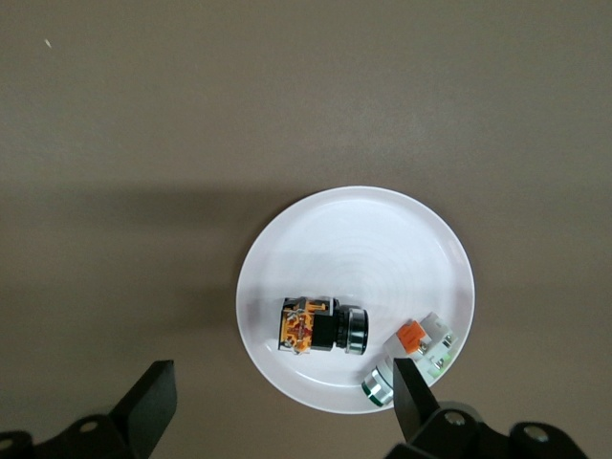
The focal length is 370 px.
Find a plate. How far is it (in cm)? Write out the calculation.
Pixel: (368, 248)
Edge pixels: (253, 362), (454, 233)
Apparent size = sqrt((454 - 253)^2 + (362 - 233)^2) = 239 px
True size: about 18.5 cm
Distance from the camera = focal length * true size / apparent size = 370 * 18.5 / 239 = 28.6 cm
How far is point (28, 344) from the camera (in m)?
0.305
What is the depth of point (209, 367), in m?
0.312
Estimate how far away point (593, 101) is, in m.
0.283
